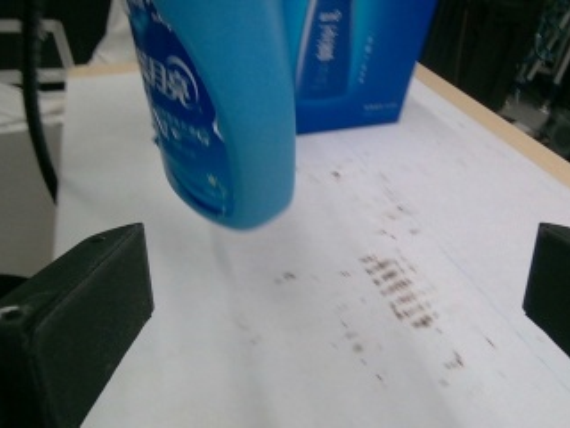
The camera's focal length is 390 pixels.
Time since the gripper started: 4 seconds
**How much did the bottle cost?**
I can't tell the bottle's price from the photo.

**Which would the camera see as farther away: the spot at pixel (522, 56) or the spot at pixel (330, 309)? Reply in plain English.**
The more distant is the spot at pixel (522, 56).

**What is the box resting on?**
The box is resting on the white tabletop.

**Under 860 mm from the camera, the spot at pixel (52, 90)? (yes/no)**
no

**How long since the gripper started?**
It has been 4 seconds since the gripper started.

**What's the spatial distance between the bottle at (234, 118) and the spot at pixel (522, 56)? Reply in plain English.**
2245 mm

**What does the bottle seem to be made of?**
Blue plastic.

**Of the spot at pixel (407, 138) and the bottle at (234, 118), which one is farther from the camera? Reply in plain English.**
Farther: the spot at pixel (407, 138)

